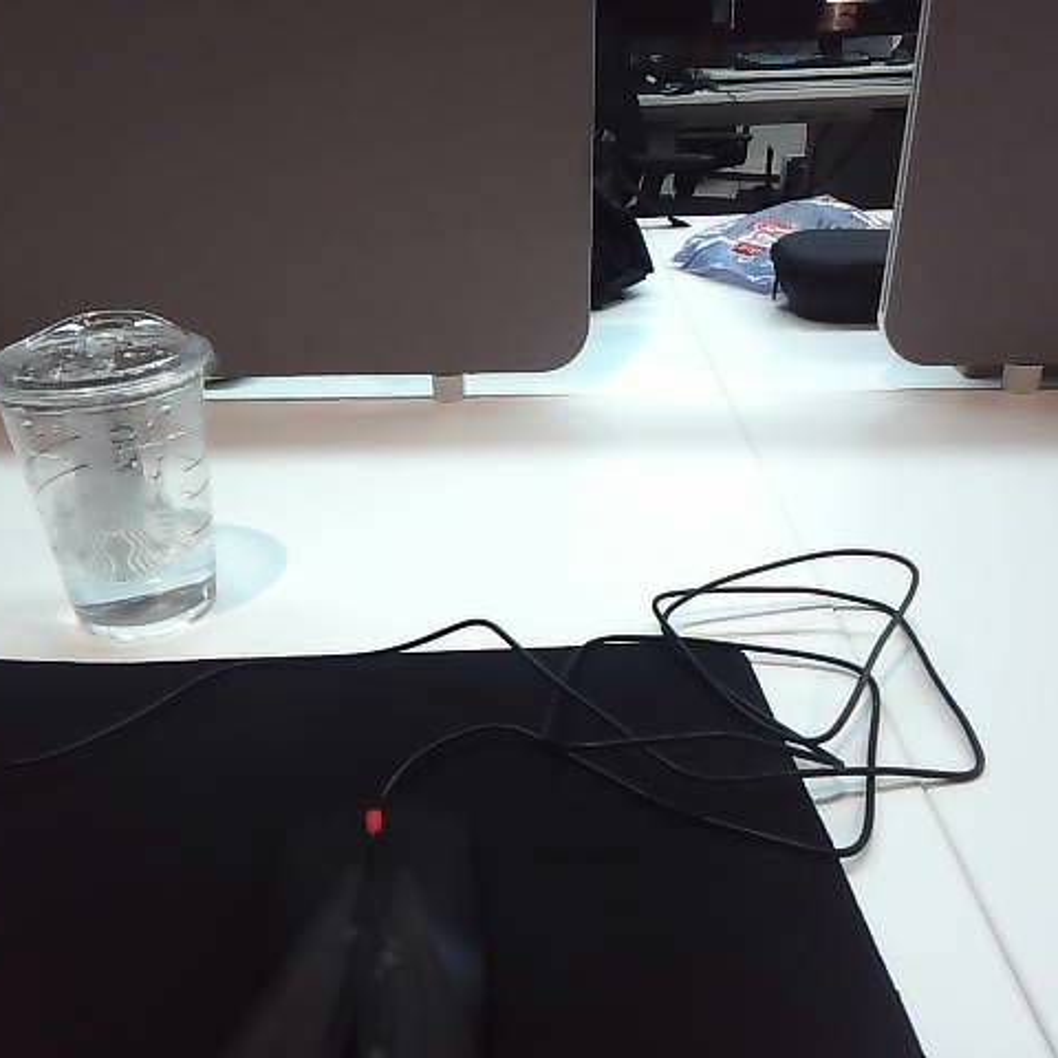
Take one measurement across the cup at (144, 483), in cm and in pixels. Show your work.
Physical size ≈ 14.5 cm
Edges: (70, 317), (202, 613)
Apparent size = √((202 - 70)² + (613 - 317)²) = 324 px
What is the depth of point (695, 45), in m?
3.870
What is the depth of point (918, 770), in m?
0.354
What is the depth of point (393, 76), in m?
0.632
